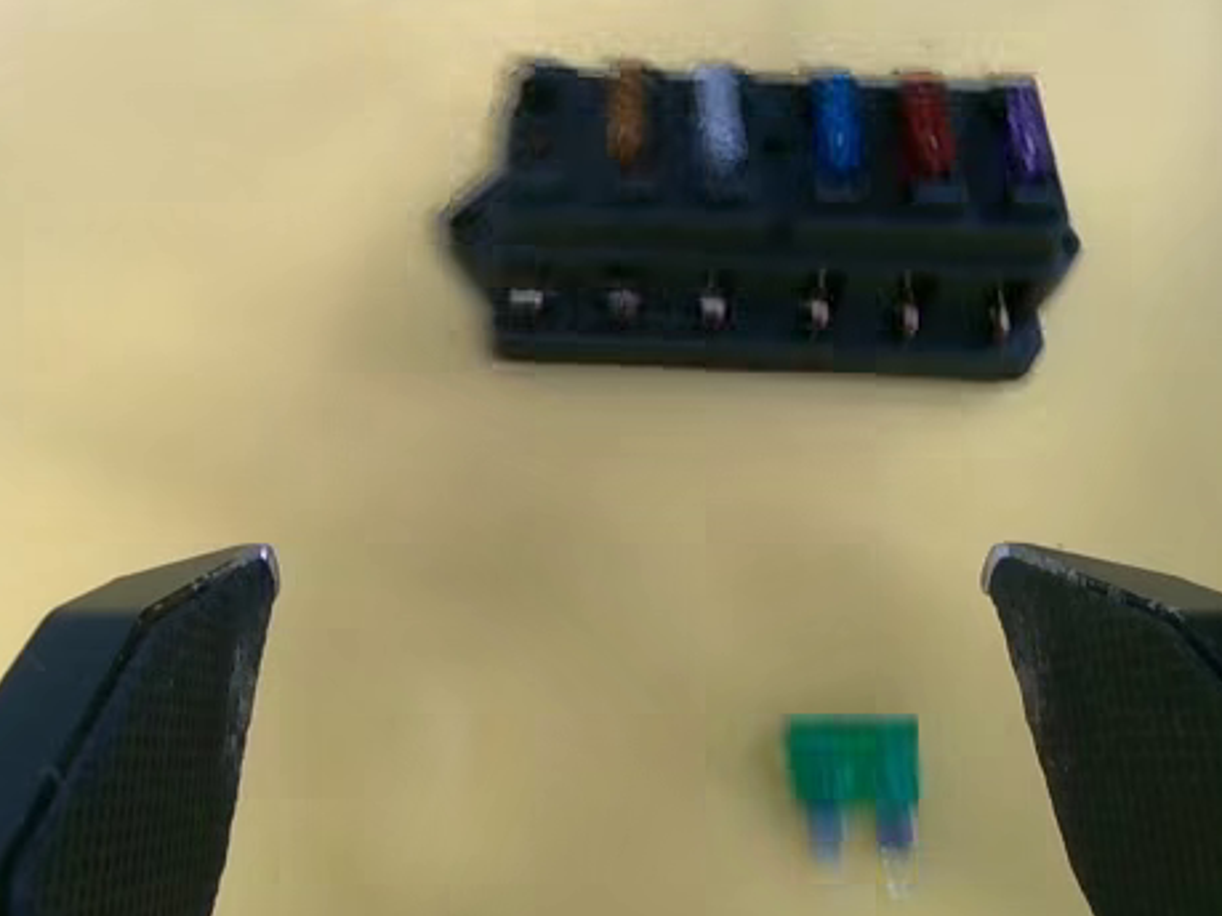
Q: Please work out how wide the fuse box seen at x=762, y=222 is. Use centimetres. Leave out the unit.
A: 5
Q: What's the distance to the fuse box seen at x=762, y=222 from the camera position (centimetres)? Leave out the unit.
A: 16
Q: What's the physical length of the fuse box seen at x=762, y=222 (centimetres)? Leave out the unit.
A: 10
